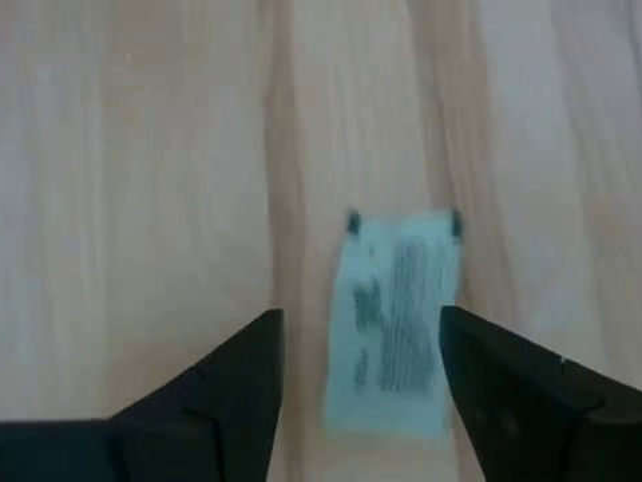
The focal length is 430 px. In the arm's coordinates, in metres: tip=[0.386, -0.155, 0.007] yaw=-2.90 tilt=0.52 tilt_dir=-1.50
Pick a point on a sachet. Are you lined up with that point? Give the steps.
Sachet: at (393, 319)
Spot straight below the gripper: (353, 320)
Gap right in the picture ≈ 0.011 m
Gap up in the picture ≈ -0.001 m
Picture right, in the arm's axes = (cos(yaw), sin(yaw)) = (cos(-2.90), sin(-2.90)) = (-0.971, -0.239)
Picture up, in the arm's axes = (-sin(yaw), cos(yaw)) = (0.239, -0.971)
Move = gap right × picture right + gap up × picture up = 0.011 × (-0.971, -0.239) + (-0.001) × (0.239, -0.971) = (-0.011, -0.002) m
Goal = tip + move = (0.386, -0.155) + (-0.011, -0.002) = (0.375, -0.157) m
Distance to move = √((-0.011)² + (-0.002)²) = 0.011 m
Lined up (within 0.02 m)? 0.011 < 0.02, so yes
